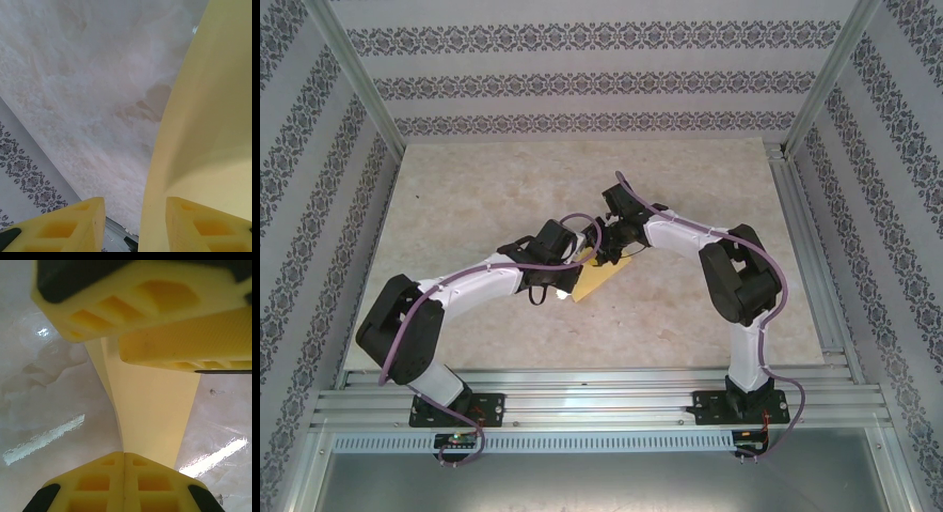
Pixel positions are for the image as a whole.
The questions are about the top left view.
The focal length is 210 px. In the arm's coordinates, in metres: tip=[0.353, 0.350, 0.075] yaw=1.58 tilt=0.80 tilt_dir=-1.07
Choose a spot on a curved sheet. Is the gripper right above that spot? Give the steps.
Curved sheet: at (240, 115)
Where the gripper would land: (198, 138)
Error right in the picture ≈ 0.015 m
Error up in the picture ≈ 0.027 m
Picture right, in the arm's axes = (cos(yaw), sin(yaw)) = (cos(1.58), sin(1.58)) = (-0.009, 1.000)
Picture up, in the arm's axes = (-sin(yaw), cos(yaw)) = (-1.000, -0.009)
Move = error right × picture right + error up × picture up = 0.015 × (-0.009, 1.000) + 0.027 × (-1.000, -0.009) = (-0.027, 0.015) m
Target = tip + move = (0.353, 0.350) + (-0.027, 0.015) = (0.326, 0.365) m
Distance to move = √((-0.027)² + 0.015²) = 0.031 m
Lined up (within 0.02 m)? 0.031 ≥ 0.02, so no
